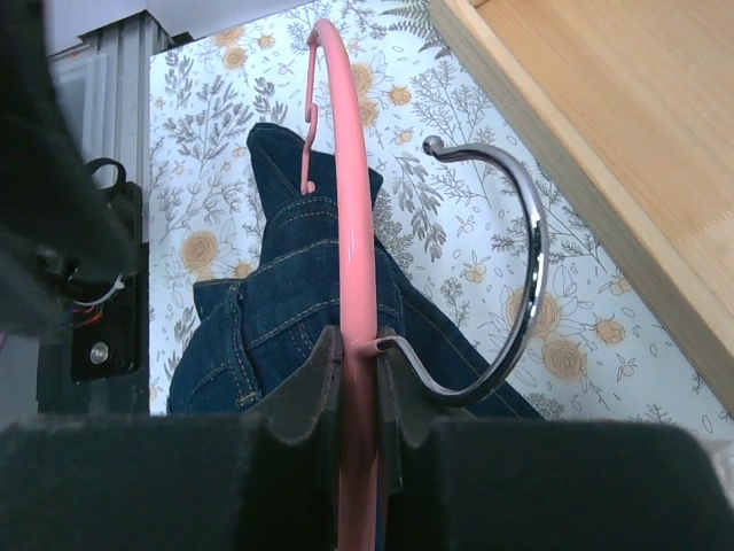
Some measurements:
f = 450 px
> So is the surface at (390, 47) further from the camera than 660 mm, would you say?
nope
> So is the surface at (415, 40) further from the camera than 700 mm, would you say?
nope
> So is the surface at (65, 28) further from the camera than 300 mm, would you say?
yep
